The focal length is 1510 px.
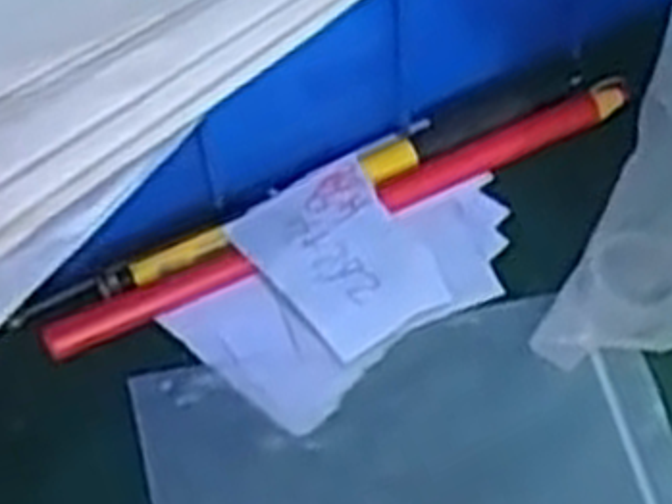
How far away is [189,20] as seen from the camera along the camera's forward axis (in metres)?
0.286

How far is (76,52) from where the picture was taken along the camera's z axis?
0.938ft

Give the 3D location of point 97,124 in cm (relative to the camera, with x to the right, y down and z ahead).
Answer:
(-4.3, -2.3, 27.9)

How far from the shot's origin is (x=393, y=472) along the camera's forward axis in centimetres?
35.9

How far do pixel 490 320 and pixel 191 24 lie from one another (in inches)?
4.95

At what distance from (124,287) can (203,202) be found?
2.9cm

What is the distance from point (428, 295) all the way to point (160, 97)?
0.382 feet

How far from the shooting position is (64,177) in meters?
0.278

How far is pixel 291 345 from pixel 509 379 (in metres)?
0.054

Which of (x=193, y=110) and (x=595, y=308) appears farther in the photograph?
(x=595, y=308)

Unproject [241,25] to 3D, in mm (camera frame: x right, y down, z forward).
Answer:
(-18, -42, 286)

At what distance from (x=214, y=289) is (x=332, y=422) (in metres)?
0.049

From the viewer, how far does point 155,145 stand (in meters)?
0.284

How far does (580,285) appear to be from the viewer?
0.376m

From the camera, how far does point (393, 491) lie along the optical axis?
35.7 centimetres

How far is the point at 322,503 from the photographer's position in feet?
1.166

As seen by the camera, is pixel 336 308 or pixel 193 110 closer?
pixel 193 110

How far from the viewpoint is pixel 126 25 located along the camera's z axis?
287mm

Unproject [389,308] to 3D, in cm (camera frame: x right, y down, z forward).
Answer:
(1.3, 1.4, 37.2)

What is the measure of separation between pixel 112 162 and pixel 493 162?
0.149 metres
